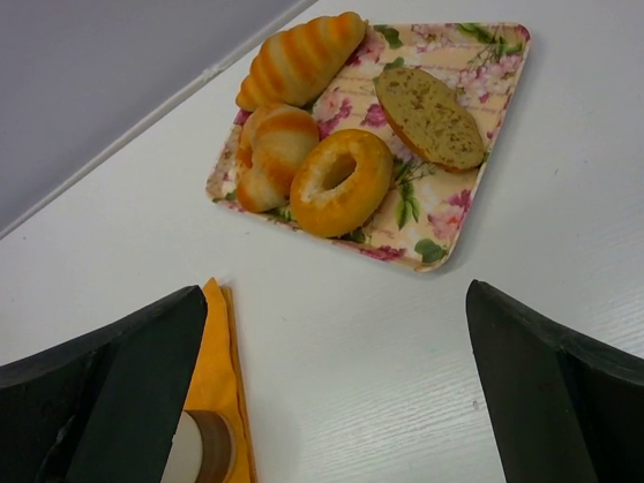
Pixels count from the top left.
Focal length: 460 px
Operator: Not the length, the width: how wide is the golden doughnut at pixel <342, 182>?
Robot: 9.4 centimeters
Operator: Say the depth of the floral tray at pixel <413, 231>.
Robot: 35.8 centimeters
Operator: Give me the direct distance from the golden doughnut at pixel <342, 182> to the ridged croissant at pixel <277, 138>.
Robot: 8.2 centimeters
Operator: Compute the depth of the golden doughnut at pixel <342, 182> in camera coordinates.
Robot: 36.4 centimeters
